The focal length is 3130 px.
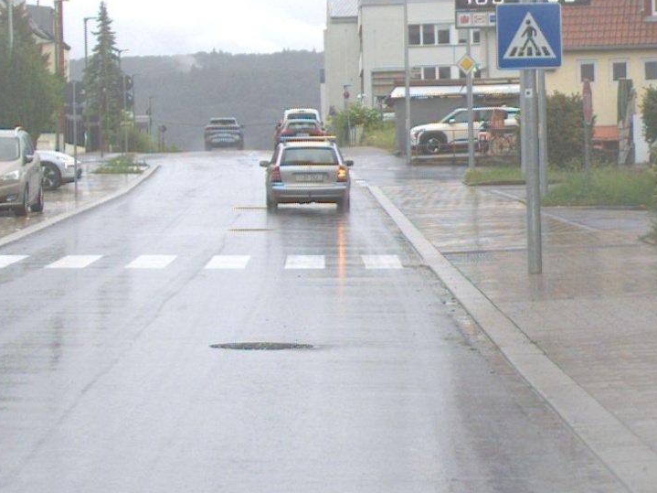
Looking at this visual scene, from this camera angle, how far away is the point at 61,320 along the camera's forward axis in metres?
46.0

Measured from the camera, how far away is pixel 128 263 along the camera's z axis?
4613 centimetres

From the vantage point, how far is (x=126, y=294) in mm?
46140

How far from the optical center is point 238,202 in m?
36.0

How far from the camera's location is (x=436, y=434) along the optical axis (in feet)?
118

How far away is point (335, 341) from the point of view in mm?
36055

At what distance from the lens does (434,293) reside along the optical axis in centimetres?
3583
